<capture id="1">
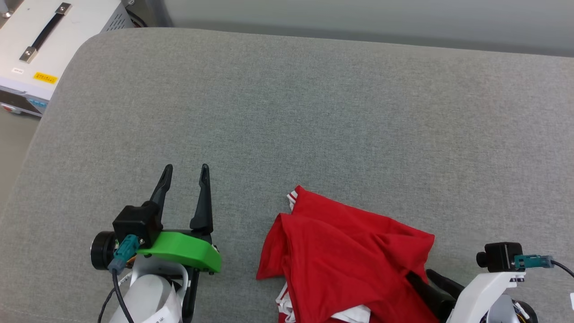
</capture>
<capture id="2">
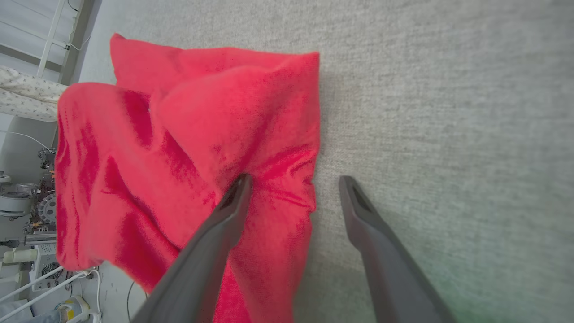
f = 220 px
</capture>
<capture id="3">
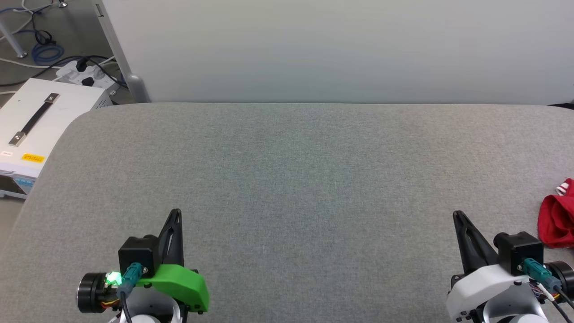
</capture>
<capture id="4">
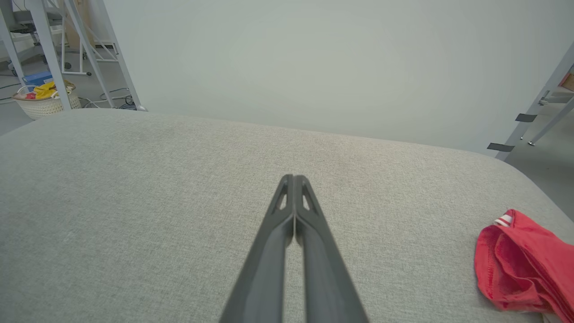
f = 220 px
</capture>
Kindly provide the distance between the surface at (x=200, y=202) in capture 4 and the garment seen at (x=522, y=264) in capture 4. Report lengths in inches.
14.0

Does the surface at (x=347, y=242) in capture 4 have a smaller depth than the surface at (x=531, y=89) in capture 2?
no

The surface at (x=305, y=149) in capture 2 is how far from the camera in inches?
3.9

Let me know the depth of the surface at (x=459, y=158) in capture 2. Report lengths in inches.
2.9

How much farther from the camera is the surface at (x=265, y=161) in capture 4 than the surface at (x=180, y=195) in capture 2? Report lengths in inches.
9.2

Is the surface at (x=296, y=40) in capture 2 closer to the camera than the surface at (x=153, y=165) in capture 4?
yes

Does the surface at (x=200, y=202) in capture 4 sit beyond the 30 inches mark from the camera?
no

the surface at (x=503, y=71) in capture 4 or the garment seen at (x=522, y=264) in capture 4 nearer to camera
garment seen at (x=522, y=264) in capture 4

